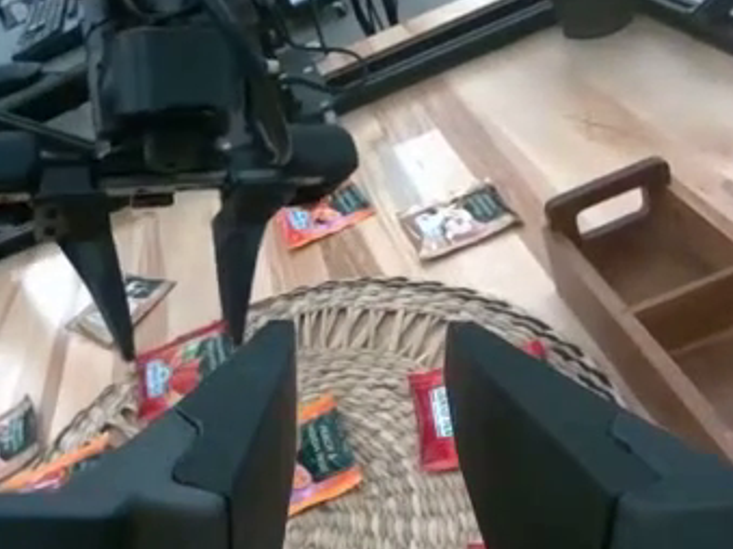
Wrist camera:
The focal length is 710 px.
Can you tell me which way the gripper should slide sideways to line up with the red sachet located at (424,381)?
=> Right
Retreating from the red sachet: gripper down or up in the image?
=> Up
